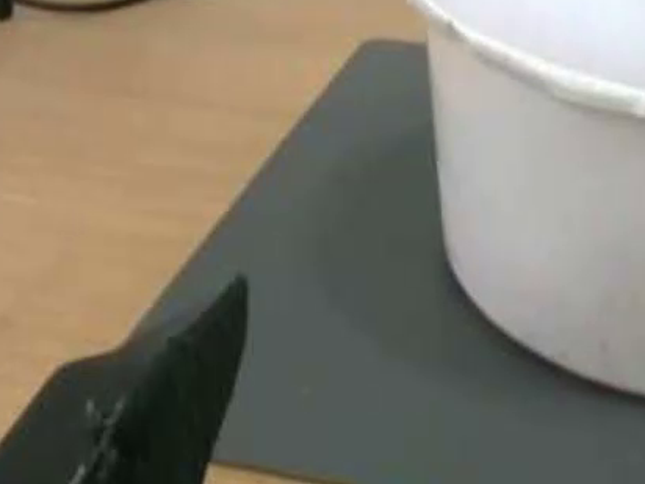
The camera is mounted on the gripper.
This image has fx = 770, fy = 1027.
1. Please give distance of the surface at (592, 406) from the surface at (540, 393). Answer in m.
0.02 meters
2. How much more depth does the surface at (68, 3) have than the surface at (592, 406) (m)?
0.42 meters
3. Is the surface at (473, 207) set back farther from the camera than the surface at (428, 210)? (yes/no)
no
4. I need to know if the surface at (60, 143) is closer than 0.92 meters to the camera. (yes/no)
yes
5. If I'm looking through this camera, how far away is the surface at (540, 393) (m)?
0.27 meters
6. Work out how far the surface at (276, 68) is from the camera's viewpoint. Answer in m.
0.56 meters
